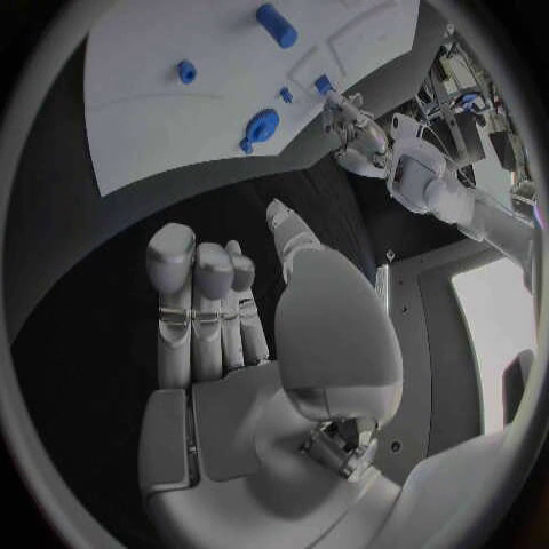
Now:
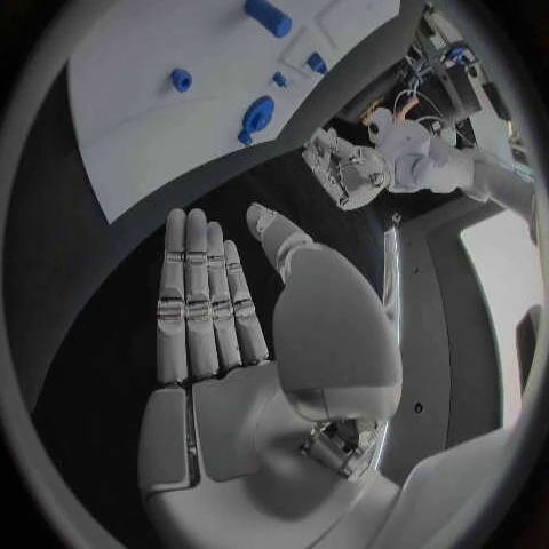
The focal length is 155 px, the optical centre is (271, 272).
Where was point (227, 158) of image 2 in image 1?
[227, 162]
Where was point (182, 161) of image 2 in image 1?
[182, 154]
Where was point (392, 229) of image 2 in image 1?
[385, 265]
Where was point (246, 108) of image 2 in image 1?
[250, 116]
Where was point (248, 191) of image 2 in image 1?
[246, 201]
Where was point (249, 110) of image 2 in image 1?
[253, 119]
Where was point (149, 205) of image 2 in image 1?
[145, 189]
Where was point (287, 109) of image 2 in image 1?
[292, 127]
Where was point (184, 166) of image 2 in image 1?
[183, 159]
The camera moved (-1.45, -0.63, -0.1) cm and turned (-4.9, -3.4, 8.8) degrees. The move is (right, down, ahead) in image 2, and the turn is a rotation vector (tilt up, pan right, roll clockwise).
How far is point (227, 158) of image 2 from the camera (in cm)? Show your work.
Same point in image 1: (227, 162)
Lens distortion: too large to triangulate
Estimated depth ≈ 28.7 cm
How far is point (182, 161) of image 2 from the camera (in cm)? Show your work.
Same point in image 1: (182, 154)
Lens distortion: too large to triangulate
Estimated depth ≈ 17.2 cm
